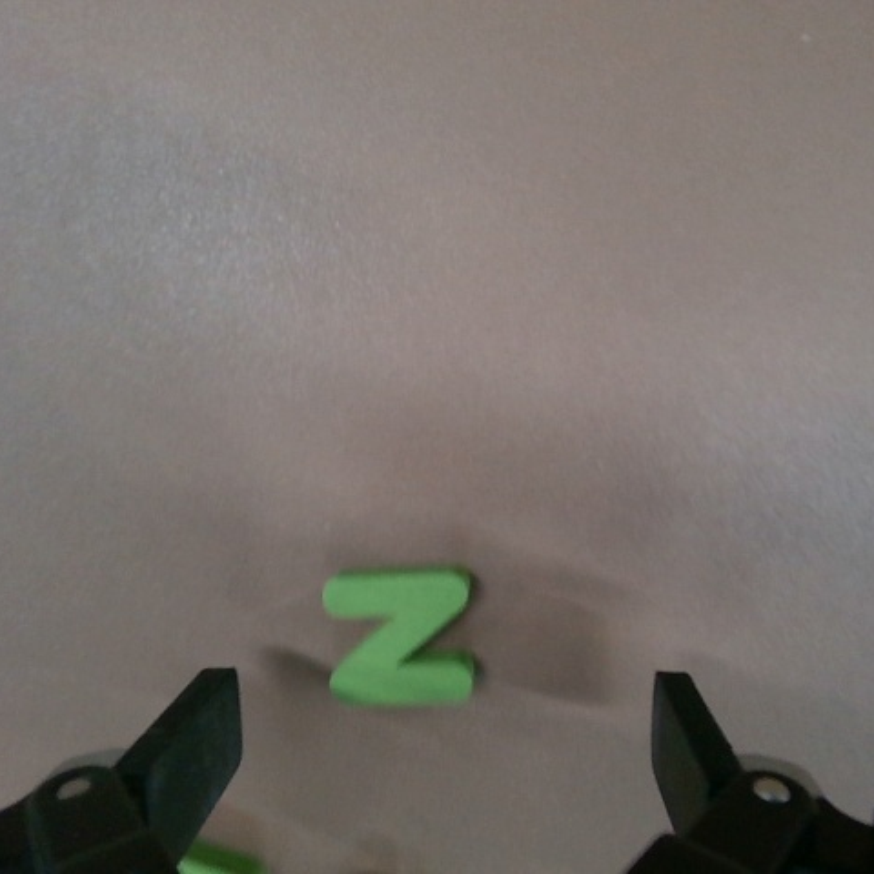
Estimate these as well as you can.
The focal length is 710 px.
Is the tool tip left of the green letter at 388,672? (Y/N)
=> N
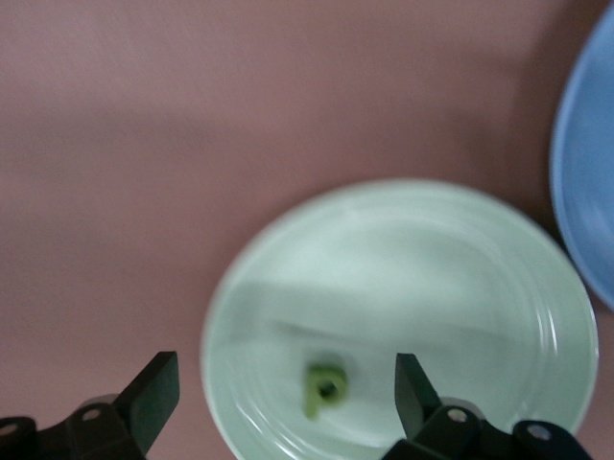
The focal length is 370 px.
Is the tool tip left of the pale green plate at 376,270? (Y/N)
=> Y
